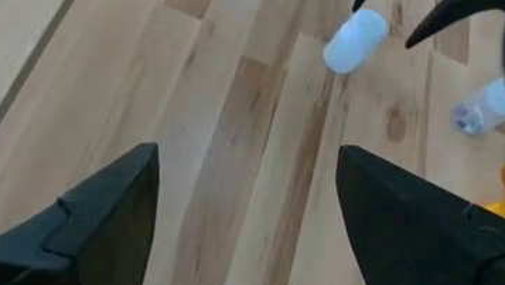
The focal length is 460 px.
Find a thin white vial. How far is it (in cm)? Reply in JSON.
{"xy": [490, 107], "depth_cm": 39.6}
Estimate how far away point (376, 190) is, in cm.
8.7
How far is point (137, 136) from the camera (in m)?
0.361
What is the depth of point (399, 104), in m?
0.426
